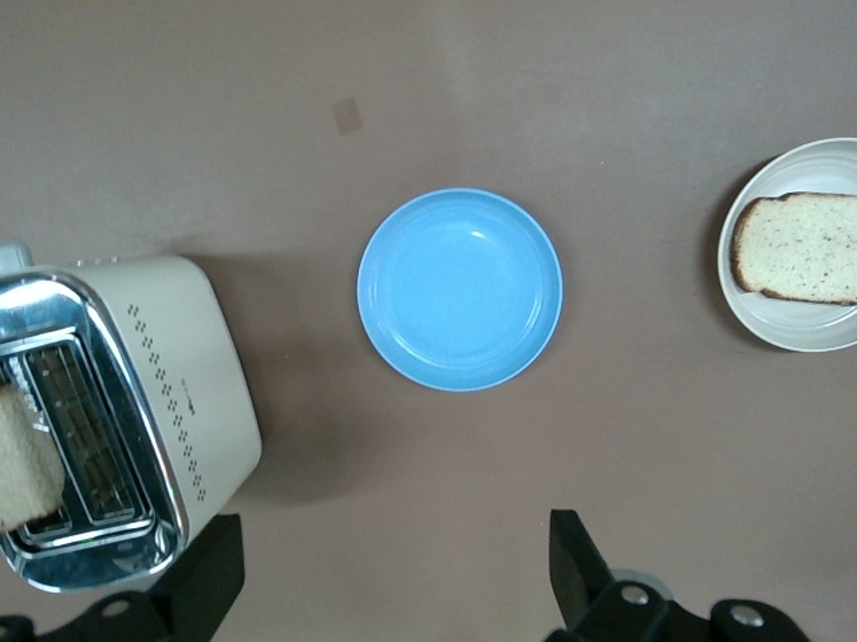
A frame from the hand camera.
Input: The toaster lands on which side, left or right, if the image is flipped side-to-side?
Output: Right.
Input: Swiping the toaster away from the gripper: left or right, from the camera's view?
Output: Left.
